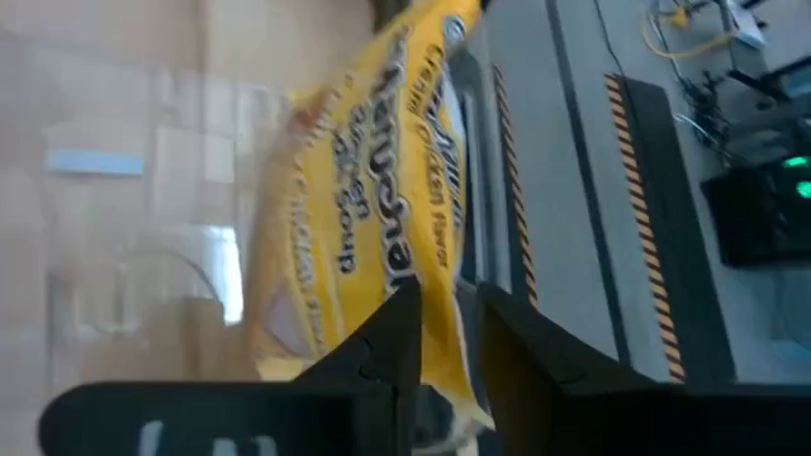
In the wrist camera's image, what's the vertical gap between the yellow packet at <359, 227> and the gripper's pointing direction? Reply in plain English.
According to the wrist camera, the yellow packet at <359, 227> sits relative to the claw's center line at 1.0 cm up.
Should you shift left or right to be lined up with the yellow packet at <359, 227>? Reply in plain English.
The yellow packet at <359, 227> lies to the gripper's left.
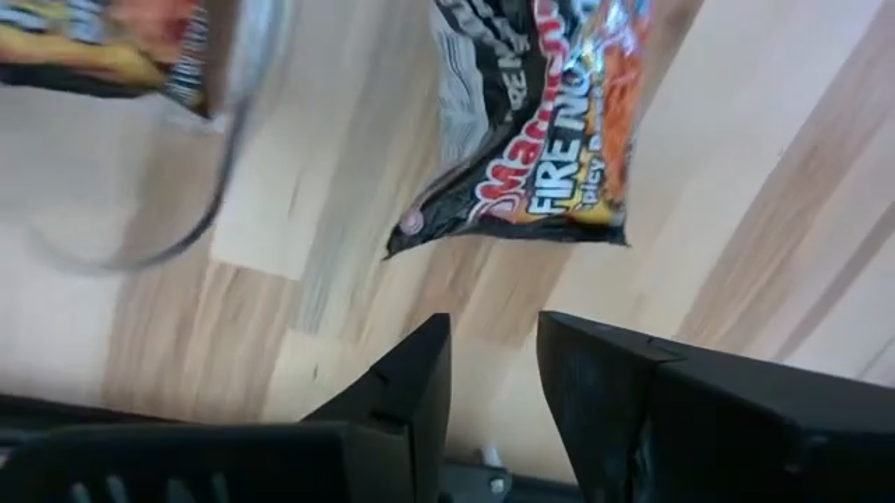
In the wrist camera's image, what's the vertical gap between the black noodle packet at <541, 57> and the gripper's pointing direction? Reply in plain English.
According to the wrist camera, the black noodle packet at <541, 57> sits relative to the claw's center line at 6.5 cm up.
Should you shift left or right to be lined up with the black noodle packet at <541, 57>? Reply in plain English.
The black noodle packet at <541, 57> lies to the gripper's right.
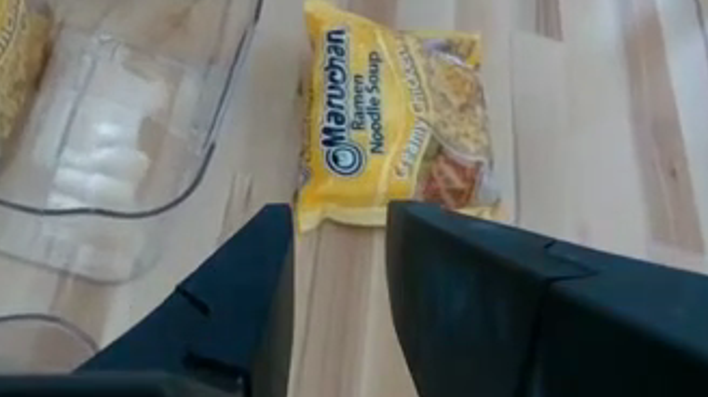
Should you shift left or right to be lined up with the yellow packet at <393, 143>? Reply in plain English.
The yellow packet at <393, 143> lies to the gripper's right.
